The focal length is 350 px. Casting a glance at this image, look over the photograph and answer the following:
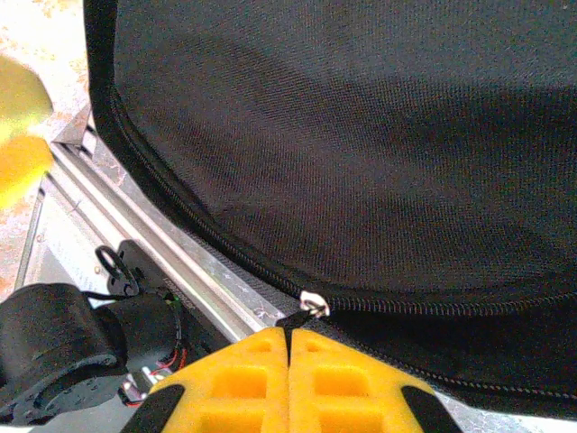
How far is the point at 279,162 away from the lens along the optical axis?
0.486 ft

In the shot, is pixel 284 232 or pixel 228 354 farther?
pixel 284 232

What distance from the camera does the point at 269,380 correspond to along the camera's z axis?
0.067 meters

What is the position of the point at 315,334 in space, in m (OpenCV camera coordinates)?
(0.006, 0.029, 0.086)

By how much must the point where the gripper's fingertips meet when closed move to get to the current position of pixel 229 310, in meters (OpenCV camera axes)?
(-0.055, 0.050, 0.215)

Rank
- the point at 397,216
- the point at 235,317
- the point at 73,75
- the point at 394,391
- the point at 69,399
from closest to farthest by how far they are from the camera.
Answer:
the point at 394,391 → the point at 397,216 → the point at 69,399 → the point at 235,317 → the point at 73,75

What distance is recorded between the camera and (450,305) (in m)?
0.113

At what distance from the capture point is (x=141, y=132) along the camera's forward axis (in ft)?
0.579

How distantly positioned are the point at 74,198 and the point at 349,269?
1.453ft

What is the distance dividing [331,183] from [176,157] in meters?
0.077

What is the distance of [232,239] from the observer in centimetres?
14.5

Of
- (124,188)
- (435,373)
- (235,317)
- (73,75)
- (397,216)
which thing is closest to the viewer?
(435,373)

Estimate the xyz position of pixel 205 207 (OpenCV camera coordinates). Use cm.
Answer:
(-3.9, -0.3, 15.7)

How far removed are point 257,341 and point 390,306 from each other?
51 millimetres

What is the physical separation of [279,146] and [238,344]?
8.9 centimetres

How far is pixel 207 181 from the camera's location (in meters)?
0.159

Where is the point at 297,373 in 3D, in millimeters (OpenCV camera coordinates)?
(1, 31, 68)

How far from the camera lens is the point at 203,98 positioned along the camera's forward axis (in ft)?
0.537

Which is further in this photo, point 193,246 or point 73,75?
point 73,75

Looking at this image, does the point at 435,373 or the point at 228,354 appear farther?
the point at 435,373

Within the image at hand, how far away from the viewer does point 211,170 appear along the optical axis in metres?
0.159

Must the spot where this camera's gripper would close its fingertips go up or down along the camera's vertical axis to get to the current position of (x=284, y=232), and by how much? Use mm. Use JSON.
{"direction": "up", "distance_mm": 28}

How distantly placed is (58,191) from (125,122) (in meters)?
0.377

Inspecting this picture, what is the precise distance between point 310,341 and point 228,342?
0.808 feet

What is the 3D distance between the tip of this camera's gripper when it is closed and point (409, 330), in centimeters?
4.6

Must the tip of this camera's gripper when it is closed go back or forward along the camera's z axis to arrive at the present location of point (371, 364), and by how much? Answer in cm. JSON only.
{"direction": "back", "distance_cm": 2.2}

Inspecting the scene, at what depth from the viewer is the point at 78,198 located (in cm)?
44.5
